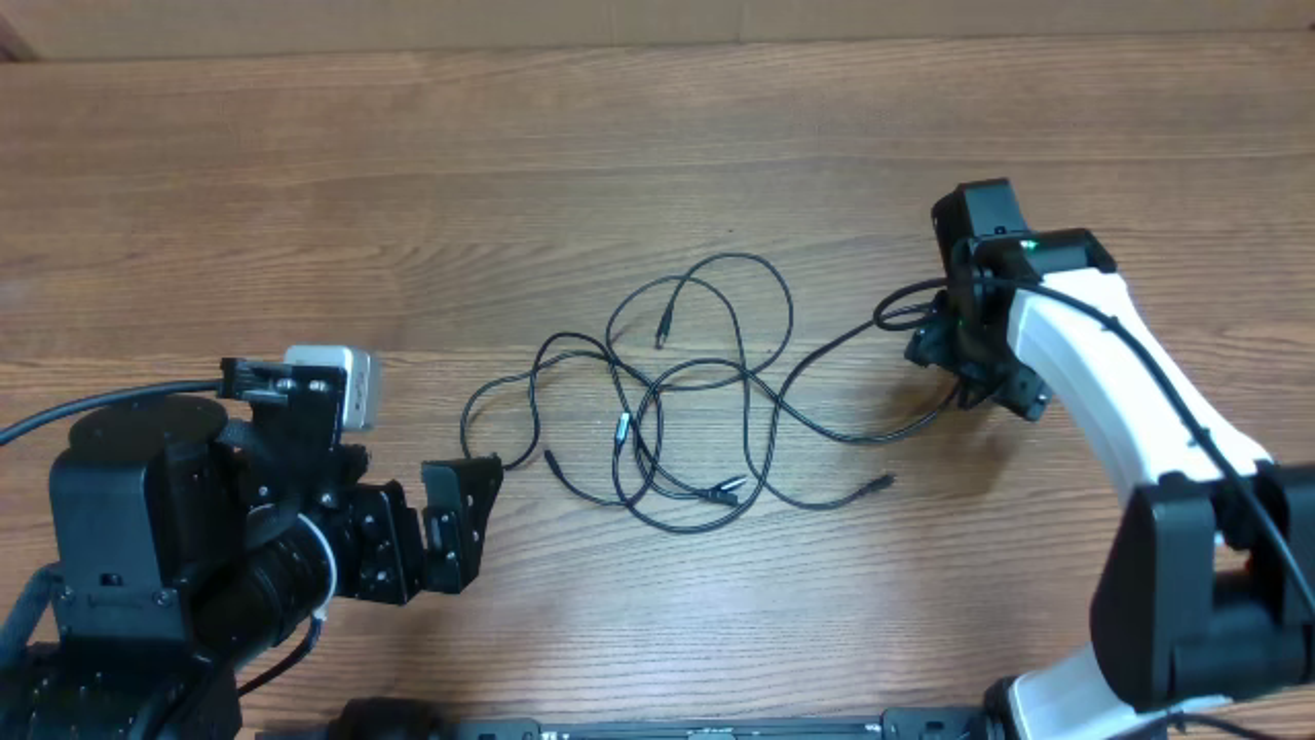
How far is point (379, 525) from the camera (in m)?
0.459
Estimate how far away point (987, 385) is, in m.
0.771
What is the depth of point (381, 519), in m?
0.457
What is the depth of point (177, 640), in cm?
35.9
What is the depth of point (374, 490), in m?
0.453
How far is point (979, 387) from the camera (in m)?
0.777
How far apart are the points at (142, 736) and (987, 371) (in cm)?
62.1
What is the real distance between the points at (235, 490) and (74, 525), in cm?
5.9
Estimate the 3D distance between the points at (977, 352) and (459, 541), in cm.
42.5
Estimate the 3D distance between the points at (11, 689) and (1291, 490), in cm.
53.3
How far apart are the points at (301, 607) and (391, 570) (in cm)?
4.7
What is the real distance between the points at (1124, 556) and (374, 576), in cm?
37.4
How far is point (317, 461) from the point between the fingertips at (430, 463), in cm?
8.5
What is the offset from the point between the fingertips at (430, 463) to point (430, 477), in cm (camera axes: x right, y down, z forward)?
2.2, -0.2, -9.2
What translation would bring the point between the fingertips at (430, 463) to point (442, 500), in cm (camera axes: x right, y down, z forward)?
2.8, 1.0, -9.1
